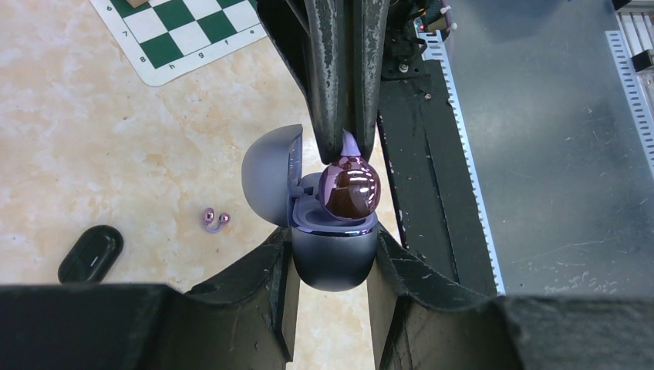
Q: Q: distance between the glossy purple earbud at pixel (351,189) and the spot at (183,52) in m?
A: 0.400
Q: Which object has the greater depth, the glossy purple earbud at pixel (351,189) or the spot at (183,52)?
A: spot at (183,52)
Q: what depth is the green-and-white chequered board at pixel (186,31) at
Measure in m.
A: 0.411
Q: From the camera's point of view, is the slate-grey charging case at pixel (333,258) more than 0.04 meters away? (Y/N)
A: Y.
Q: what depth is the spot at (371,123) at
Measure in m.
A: 0.094
